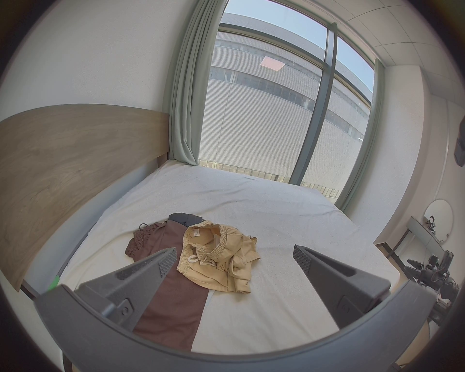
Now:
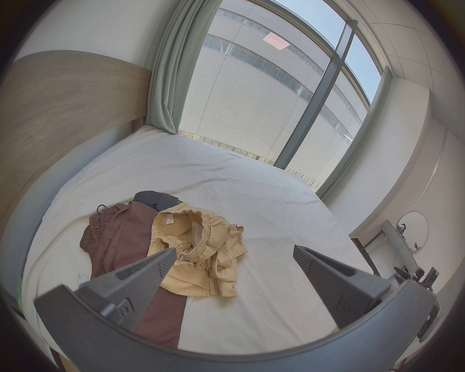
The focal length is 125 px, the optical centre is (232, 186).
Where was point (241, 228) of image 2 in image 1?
[255, 239]
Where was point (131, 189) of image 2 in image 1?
[165, 211]
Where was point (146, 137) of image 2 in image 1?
[172, 170]
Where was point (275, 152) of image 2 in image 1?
[291, 168]
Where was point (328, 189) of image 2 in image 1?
[348, 196]
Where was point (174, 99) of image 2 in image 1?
[192, 136]
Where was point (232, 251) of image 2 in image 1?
[246, 256]
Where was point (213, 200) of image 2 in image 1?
[231, 218]
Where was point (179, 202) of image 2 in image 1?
[203, 220]
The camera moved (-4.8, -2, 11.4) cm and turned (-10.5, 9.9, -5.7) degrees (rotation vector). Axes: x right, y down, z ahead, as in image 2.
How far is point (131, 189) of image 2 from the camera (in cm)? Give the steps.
Same point in image 1: (165, 211)
Lens distortion: too large to triangulate
Estimated depth ≈ 40.0 cm
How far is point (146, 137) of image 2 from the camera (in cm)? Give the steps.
Same point in image 1: (172, 170)
Lens distortion: too large to triangulate
Estimated depth ≈ 74.6 cm
